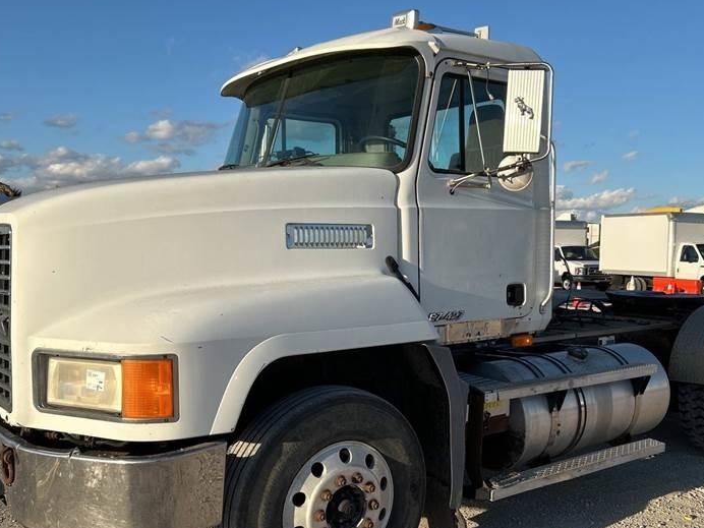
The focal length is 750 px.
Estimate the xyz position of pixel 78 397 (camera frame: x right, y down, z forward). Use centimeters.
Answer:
(-116, 57, 330)

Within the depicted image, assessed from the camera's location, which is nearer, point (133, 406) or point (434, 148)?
point (133, 406)

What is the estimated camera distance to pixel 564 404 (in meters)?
4.81

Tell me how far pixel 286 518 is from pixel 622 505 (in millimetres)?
2774

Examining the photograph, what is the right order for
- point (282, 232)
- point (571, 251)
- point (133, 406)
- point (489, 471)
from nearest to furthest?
point (133, 406) < point (282, 232) < point (489, 471) < point (571, 251)

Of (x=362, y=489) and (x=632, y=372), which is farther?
(x=632, y=372)

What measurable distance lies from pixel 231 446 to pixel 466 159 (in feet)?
7.15

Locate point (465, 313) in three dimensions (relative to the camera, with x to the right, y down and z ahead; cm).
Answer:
(69, 30, 450)

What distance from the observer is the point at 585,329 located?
19.5ft

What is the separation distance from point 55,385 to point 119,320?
41 cm

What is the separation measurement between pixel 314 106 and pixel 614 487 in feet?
11.6

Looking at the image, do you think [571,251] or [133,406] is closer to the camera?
[133,406]

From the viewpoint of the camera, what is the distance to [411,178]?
13.9 ft

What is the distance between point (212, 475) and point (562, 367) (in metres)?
2.62

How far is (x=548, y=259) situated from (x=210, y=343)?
262 centimetres

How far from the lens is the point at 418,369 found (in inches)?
159

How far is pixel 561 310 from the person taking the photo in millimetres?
6830

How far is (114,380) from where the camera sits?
3204 millimetres

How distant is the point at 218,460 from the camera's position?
3274mm

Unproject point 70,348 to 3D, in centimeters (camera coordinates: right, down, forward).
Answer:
(-119, 36, 329)

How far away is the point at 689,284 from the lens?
23.3 meters

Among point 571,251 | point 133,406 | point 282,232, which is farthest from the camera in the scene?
point 571,251

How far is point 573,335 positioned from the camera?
221 inches
